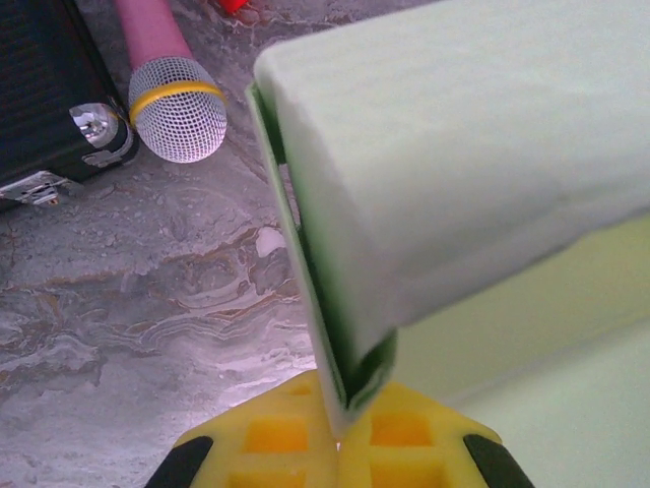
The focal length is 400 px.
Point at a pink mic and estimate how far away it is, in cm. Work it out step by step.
Location: (177, 112)
Edges: (130, 84), (207, 73)
Size in pixels = sqrt((207 - 130)**2 + (84 - 73)**2) = 78 px
True size ~ 3.9 cm
Depth = focal length * true size / size in pixels = 400 * 3.9 / 78 = 20.0 cm
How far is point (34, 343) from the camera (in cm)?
23.3
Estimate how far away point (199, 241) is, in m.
0.249
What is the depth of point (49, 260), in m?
0.235
